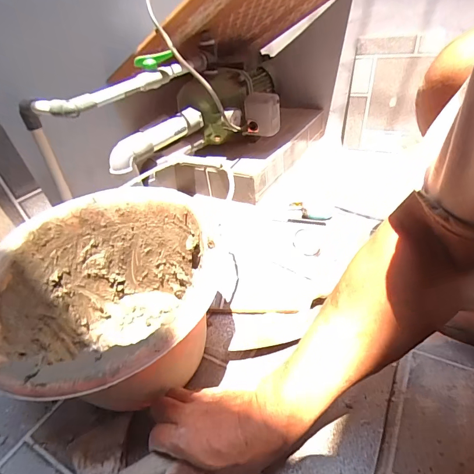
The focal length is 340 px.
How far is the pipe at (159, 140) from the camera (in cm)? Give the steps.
Edges: (109, 168), (200, 112)
True size ≈ 23.0 cm
Apparent size = √((200 - 109)² + (168 - 112)²) = 107 px
Distance = focal length · true size / apparent size = 340 · 23.0 / 107 = 73.1 cm
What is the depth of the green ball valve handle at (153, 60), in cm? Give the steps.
Edges: (134, 64), (173, 56)
True size ≈ 8.1 cm
Apparent size = √((173 - 134)² + (64 - 56)²) = 40 px
Distance = focal length · true size / apparent size = 340 · 8.1 / 40 = 68.8 cm
